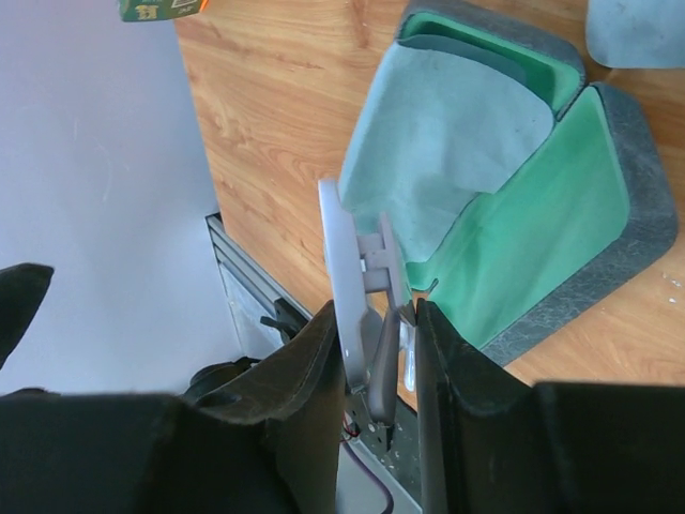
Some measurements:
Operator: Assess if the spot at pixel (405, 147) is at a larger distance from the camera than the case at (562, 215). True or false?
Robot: True.
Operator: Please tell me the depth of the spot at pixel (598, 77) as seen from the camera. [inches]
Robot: 6.1 inches.
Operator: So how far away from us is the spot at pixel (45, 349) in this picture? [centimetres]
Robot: 62.7 centimetres.
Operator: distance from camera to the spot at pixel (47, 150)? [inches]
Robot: 20.8 inches.
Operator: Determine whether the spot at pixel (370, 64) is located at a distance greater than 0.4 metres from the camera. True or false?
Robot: False.
